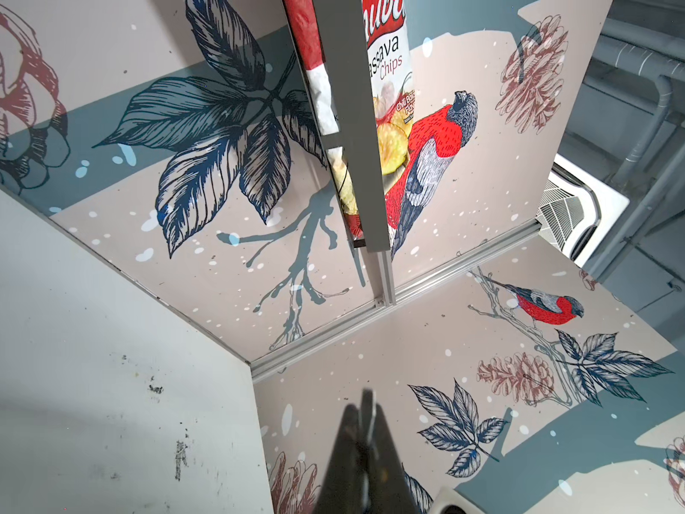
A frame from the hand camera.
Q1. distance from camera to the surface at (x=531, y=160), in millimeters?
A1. about 699 mm

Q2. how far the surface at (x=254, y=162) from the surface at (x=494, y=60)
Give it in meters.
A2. about 0.446 m

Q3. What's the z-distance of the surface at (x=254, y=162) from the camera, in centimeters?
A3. about 45.6 cm

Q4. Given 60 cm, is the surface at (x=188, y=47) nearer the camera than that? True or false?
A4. true

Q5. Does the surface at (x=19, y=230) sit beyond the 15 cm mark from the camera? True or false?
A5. true

